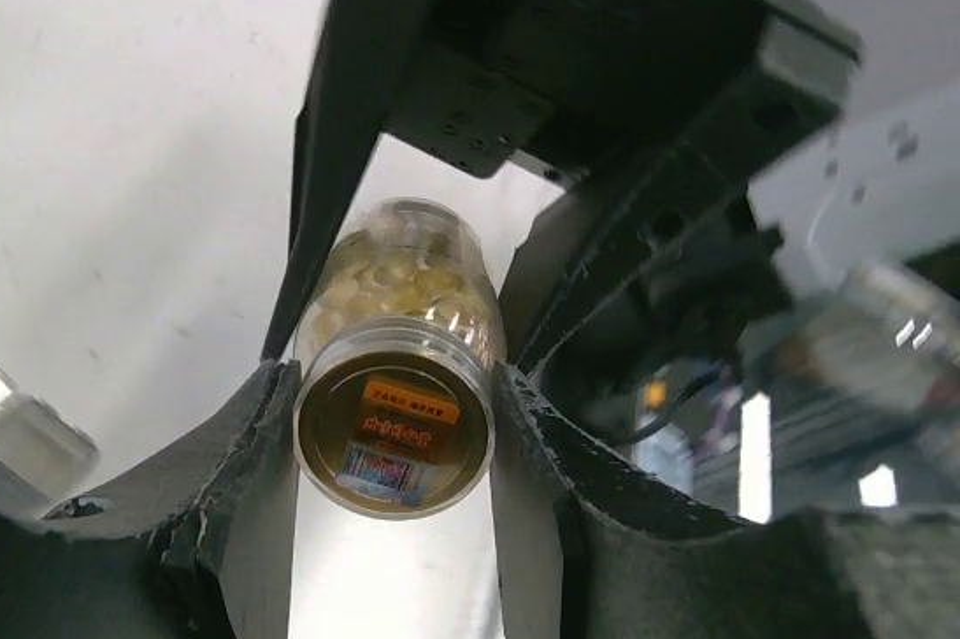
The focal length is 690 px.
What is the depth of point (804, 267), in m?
0.33
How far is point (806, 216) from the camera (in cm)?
32.5
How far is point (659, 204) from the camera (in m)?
0.15
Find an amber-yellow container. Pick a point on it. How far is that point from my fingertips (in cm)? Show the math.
Where the fingertips would meet: pixel (399, 378), depth ≈ 14.9 cm
Amber-yellow container: pixel (401, 336), depth ≈ 13.4 cm
Ahead = object depth − fingertip depth = 13.4 − 14.9 = -1.5 cm
Right of the fingertips ≈ 0.0 cm
Down from the fingertips ≈ -1.0 cm
Distance = √(ahead² + right² + down²) = √((-1.5)² + 0.0² + (-1.0)²) = 1.8 cm
